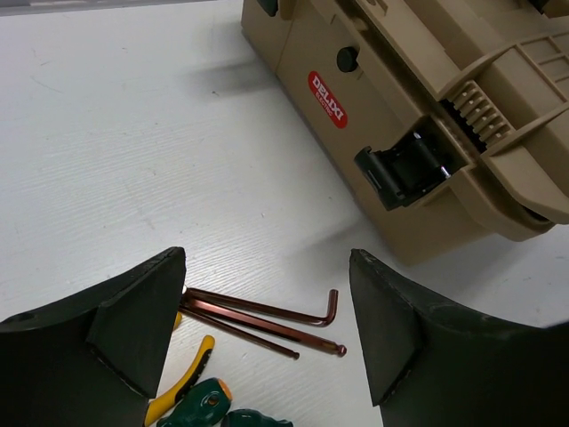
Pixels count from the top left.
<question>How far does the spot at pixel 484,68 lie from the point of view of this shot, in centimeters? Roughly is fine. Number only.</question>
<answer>24</answer>
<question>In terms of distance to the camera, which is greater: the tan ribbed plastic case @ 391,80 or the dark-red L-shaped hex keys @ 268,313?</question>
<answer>dark-red L-shaped hex keys</answer>
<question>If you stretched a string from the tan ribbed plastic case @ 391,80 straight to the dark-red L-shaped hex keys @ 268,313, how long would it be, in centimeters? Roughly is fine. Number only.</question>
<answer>24</answer>
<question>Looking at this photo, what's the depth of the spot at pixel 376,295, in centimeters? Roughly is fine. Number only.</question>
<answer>11</answer>
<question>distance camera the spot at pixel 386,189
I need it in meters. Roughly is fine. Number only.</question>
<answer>0.26</answer>
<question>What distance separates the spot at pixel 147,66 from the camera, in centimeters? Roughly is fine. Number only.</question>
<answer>44</answer>
